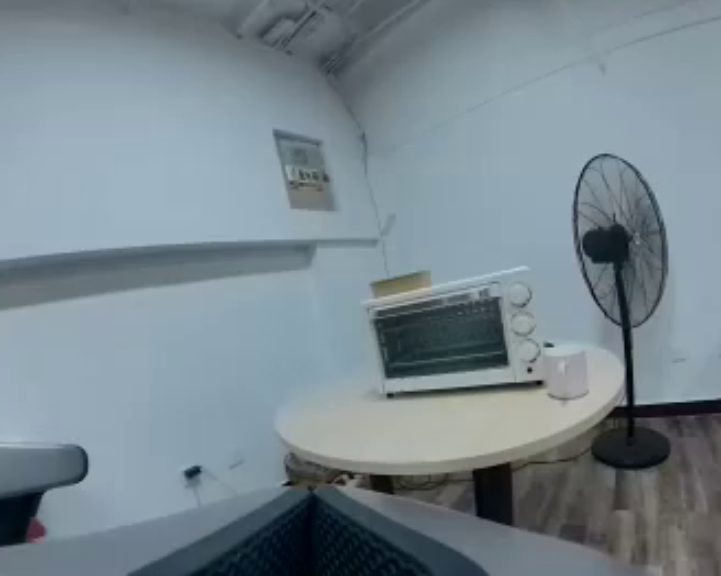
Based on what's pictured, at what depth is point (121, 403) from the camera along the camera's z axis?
1088 mm

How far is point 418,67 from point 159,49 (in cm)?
173.7

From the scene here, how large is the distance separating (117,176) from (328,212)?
1279mm

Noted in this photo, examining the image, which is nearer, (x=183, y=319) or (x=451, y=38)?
(x=183, y=319)

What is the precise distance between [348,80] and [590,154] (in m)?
1.94

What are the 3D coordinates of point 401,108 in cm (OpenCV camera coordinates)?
(32.3, -134.9, 237.7)

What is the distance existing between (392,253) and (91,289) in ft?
6.48

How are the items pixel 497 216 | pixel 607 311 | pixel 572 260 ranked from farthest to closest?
pixel 497 216 > pixel 572 260 > pixel 607 311

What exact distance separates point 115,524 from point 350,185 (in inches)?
95.54

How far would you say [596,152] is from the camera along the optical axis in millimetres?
1657

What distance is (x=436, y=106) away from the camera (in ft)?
7.26

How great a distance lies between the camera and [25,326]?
869 mm

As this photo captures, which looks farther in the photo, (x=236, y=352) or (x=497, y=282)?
(x=236, y=352)

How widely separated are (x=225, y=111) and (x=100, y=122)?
71.5 cm

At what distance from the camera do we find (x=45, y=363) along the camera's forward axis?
899mm

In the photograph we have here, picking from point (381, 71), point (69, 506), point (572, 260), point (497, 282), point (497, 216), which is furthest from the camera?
point (381, 71)

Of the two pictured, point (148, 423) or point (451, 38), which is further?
point (451, 38)

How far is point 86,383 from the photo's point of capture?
100.1cm

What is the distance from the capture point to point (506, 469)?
2.340ft

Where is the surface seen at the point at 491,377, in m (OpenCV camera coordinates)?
(0.302, 0.199, 0.726)

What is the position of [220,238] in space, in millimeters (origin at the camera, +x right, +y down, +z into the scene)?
(-669, -248, 1513)

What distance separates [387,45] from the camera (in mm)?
2346

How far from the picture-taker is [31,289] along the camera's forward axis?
91.4 centimetres
